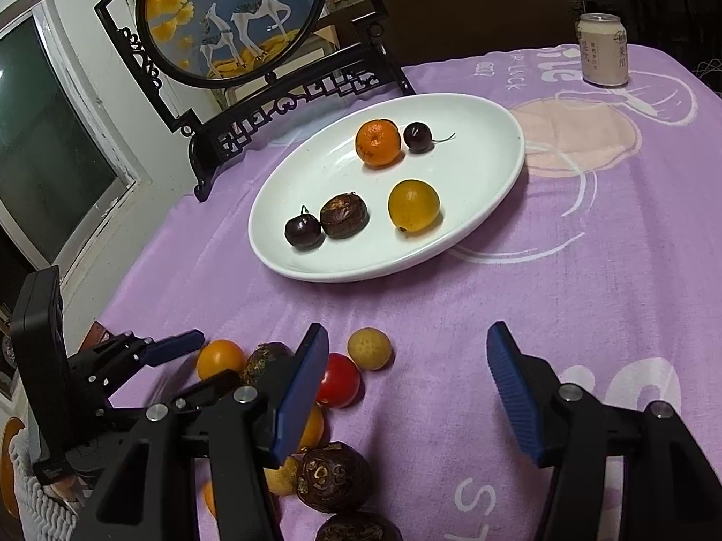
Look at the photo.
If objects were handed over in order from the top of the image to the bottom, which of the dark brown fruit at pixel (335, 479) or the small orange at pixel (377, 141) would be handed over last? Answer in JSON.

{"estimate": "the dark brown fruit"}

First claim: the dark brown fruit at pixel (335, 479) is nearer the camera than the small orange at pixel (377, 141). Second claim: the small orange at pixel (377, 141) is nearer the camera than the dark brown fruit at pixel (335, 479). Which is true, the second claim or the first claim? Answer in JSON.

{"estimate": "the first claim"}

